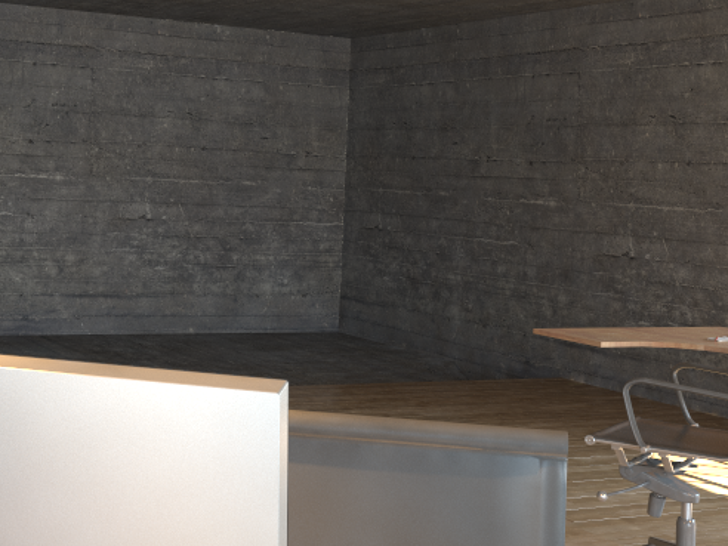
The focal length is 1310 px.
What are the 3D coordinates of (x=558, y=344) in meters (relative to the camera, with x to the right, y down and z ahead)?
(1.31, 0.46, 9.18)

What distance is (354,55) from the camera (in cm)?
1147

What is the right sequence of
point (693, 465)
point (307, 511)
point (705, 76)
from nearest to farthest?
point (307, 511), point (693, 465), point (705, 76)

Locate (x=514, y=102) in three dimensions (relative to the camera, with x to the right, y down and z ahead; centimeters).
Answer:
(109, -124, 955)

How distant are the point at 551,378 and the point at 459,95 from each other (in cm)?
235

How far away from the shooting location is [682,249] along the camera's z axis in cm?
819

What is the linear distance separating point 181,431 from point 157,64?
9937 mm

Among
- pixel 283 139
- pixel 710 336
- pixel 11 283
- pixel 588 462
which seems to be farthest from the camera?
pixel 283 139

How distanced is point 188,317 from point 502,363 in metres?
2.74

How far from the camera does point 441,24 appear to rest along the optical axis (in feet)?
33.6

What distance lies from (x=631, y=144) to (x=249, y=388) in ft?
25.8

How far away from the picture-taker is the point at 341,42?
11475mm

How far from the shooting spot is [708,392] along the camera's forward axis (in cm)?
419

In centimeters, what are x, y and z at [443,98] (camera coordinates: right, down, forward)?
(63, -138, 1032)

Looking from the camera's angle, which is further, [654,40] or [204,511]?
[654,40]

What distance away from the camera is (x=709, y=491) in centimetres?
598

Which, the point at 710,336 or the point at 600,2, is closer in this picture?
the point at 710,336

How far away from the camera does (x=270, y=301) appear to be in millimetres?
11328

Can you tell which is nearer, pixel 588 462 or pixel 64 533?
pixel 64 533

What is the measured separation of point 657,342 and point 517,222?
467 centimetres

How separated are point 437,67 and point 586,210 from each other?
210 cm

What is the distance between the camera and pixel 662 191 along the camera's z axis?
832cm

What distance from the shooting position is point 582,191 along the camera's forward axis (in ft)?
29.4
